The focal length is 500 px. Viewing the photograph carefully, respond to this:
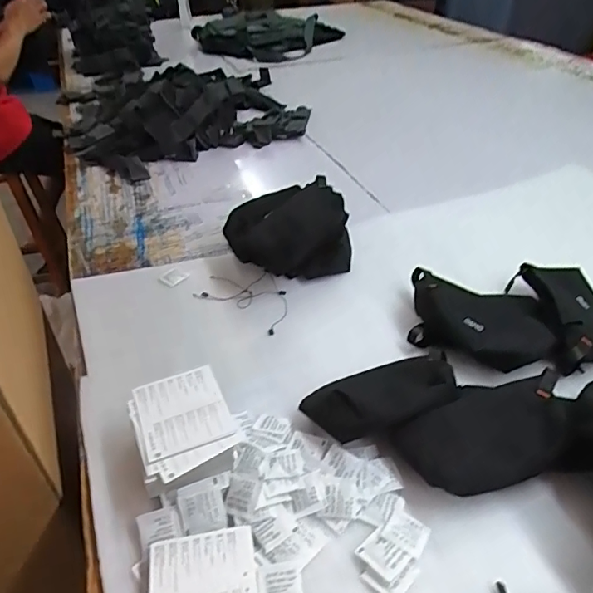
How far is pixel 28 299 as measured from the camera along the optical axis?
994mm

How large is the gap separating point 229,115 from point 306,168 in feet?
0.858

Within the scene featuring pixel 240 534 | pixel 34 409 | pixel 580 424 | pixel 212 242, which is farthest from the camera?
pixel 34 409

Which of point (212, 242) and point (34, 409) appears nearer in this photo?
point (212, 242)

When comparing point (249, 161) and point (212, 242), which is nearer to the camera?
point (212, 242)

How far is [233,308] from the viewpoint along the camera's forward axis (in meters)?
0.773

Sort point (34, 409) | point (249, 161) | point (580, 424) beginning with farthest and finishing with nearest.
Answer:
point (249, 161), point (34, 409), point (580, 424)

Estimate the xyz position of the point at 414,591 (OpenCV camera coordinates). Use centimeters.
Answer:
(10.5, 26.4, 44.4)

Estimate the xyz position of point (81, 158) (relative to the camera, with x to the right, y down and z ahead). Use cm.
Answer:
(-54.5, -35.1, 125.9)

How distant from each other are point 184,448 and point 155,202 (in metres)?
0.691

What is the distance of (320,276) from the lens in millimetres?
843

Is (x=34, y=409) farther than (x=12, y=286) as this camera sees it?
Yes

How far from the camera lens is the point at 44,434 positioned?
1120 mm

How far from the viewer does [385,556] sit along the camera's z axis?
0.461 metres

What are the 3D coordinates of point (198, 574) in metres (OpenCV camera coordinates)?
(-0.088, 0.248, 0.443)

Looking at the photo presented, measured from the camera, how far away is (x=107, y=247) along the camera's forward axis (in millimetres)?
929

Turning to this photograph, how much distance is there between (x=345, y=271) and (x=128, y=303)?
1.221 ft

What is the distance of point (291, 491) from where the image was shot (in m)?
0.506

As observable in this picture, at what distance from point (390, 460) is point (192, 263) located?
50.1 cm

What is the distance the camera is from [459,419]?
0.545m

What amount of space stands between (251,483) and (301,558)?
3.27 inches

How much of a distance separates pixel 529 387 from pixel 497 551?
0.603ft

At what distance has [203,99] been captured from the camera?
1.402 meters
